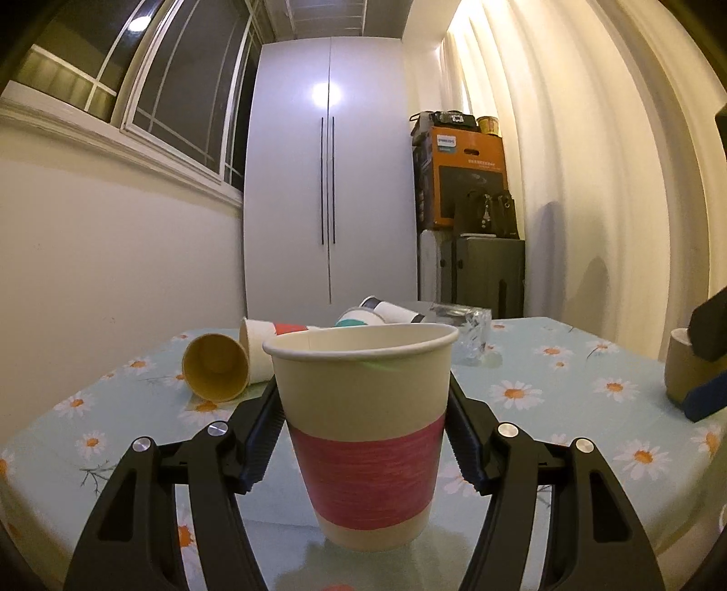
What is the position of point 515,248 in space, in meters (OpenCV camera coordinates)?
(0.656, -0.243, 1.086)

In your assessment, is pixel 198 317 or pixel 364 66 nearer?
pixel 198 317

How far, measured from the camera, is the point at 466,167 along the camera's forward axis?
123.1cm

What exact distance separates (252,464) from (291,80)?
2.022 metres

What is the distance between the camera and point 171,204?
79.6 centimetres

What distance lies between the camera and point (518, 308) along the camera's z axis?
3.674 ft

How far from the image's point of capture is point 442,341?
7.8 centimetres

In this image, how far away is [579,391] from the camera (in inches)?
8.78

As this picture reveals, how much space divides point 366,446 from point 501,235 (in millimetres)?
1251

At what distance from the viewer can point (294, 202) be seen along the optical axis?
149.0 centimetres

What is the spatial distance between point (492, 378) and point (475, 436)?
0.797 ft

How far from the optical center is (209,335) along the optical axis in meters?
0.243

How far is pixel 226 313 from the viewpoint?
133.6 cm

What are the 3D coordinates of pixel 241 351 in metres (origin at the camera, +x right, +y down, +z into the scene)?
(-0.121, 0.046, 0.255)

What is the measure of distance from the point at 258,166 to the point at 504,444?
1.751 m

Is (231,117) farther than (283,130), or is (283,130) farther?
(283,130)

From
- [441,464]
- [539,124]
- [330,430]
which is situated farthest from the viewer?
[539,124]

